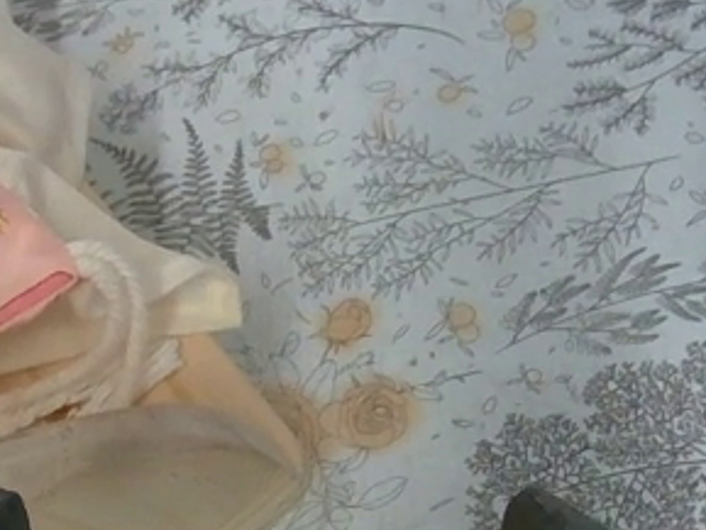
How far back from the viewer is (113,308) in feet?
0.981

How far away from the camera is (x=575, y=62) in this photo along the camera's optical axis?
0.450 meters

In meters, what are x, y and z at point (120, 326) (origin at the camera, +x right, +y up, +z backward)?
(-0.067, -0.018, -0.301)

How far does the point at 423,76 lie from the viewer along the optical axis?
45.9 centimetres

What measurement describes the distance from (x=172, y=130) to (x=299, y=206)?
0.070m

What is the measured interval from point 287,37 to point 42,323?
219 mm

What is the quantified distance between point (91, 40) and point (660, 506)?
32.0cm

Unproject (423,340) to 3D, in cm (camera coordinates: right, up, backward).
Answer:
(2.7, -3.0, -41.7)

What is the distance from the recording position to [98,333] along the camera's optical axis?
301mm

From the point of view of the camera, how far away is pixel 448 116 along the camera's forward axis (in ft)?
1.477

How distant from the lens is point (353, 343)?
0.421 meters

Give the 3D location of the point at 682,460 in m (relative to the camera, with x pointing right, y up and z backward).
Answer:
(0.118, -0.071, -0.386)

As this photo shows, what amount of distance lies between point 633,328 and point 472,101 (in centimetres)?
11.6

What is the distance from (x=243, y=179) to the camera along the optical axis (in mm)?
454

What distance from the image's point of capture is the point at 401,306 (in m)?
0.423

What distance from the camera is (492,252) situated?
42.6cm

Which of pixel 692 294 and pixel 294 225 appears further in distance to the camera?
pixel 294 225

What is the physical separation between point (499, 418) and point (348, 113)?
146 millimetres

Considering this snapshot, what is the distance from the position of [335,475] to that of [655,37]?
21.9 cm
